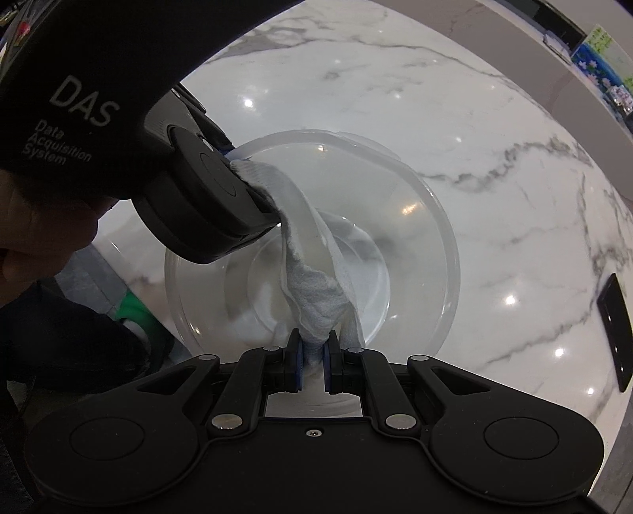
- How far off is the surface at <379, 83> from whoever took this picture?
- about 29 cm
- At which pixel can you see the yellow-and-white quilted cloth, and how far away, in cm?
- not in the image
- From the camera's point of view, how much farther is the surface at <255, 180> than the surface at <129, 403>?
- about 7 cm
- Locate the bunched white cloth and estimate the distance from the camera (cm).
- <317, 293>, 11 cm
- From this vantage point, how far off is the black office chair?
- black office chair not visible
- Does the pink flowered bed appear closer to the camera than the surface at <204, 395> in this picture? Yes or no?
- no pink flowered bed in view
